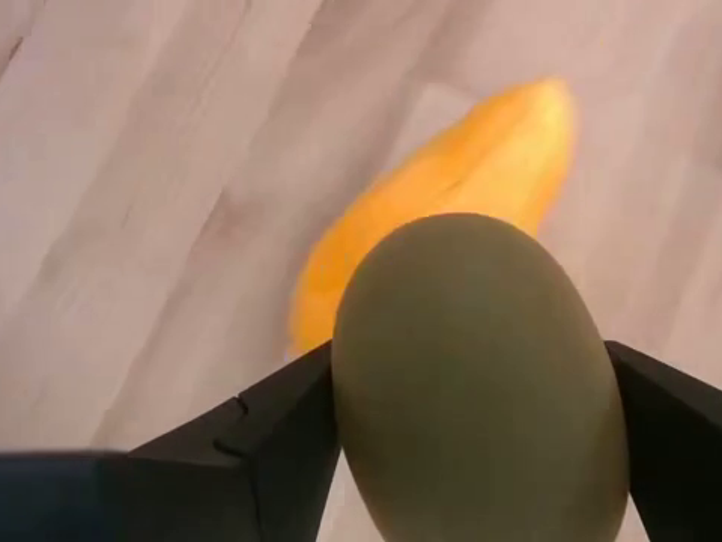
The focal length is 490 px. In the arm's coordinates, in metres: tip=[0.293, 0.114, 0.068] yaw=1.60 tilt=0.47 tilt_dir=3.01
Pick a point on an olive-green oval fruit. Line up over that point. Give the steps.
Olive-green oval fruit: at (479, 401)
Going straight down, the gripper lands at: (483, 356)
Error right in the image ≈ -0.006 m
Error up in the image ≈ -0.005 m
Image right, in the arm's axes = (cos(yaw), sin(yaw)) = (cos(1.60), sin(1.60)) = (-0.029, 1.000)
Image up, in the arm's axes = (-sin(yaw), cos(yaw)) = (-1.000, -0.029)
Move = error right × image right + error up × image up = -0.006 × (-0.029, 1.000) + (-0.005) × (-1.000, -0.029) = (0.005, -0.006) m
Target = tip + move = (0.293, 0.114) + (0.005, -0.006) = (0.298, 0.108) m
Distance to move = √(0.005² + (-0.006)²) = 0.008 m
Lined up before moving (within 0.02 m)? 0.008 < 0.02, so yes
